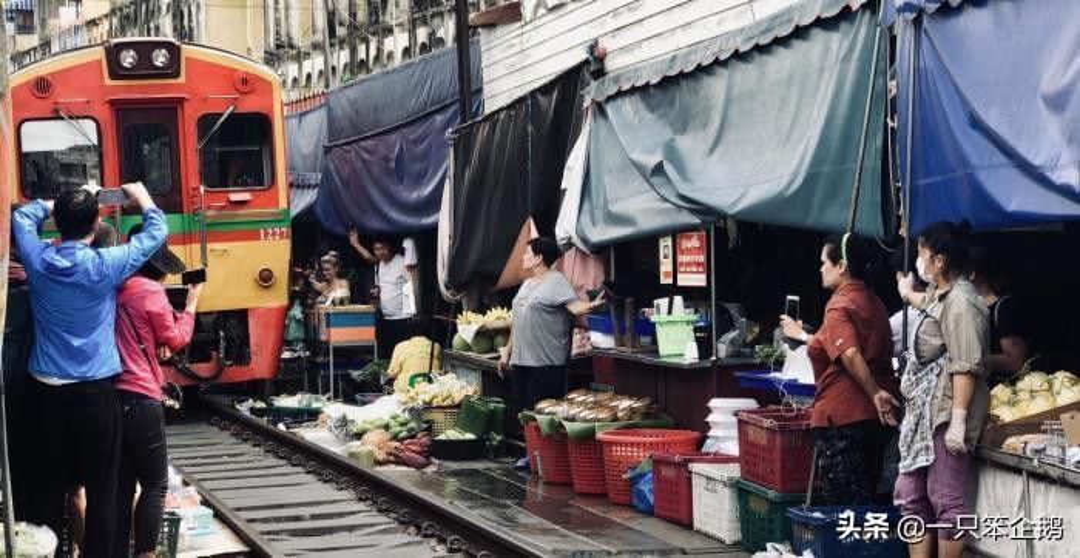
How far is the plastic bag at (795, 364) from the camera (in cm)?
982.8
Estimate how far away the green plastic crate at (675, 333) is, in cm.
1135.9
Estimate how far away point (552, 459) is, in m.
12.352
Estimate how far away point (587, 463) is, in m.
11.734
